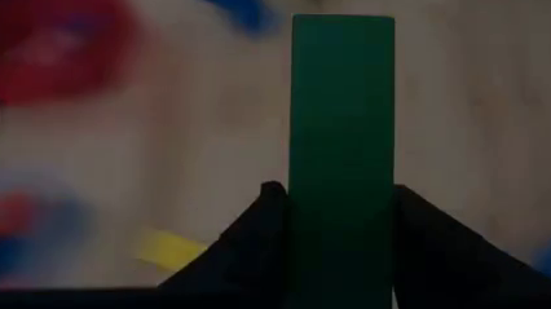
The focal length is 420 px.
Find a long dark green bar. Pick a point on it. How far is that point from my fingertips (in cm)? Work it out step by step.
Where the fingertips would meet: pixel (343, 208), depth ≈ 11.0 cm
Long dark green bar: pixel (340, 278), depth ≈ 9.5 cm
Forward = object depth - fingertip depth = 9.5 - 11.0 = -1.5 cm
Right of the fingertips ≈ -0.2 cm
Down from the fingertips ≈ 1.3 cm
Distance = √(forward² + right² + down²) = √((-1.5)² + (-0.2)² + 1.3²) = 2.0 cm
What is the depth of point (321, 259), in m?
0.095
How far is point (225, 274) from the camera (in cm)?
6.2
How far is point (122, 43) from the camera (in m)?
0.461
